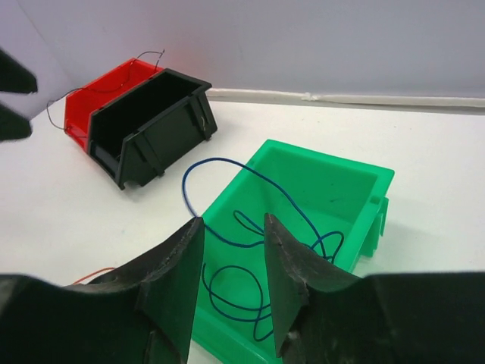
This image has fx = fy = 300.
fingertip-to-adjoining black bin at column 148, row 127 lateral offset:
11.3 centimeters left.
forward gap from the jaw tips along the gripper's axis to the adjoining black bin:
21.5 centimeters.
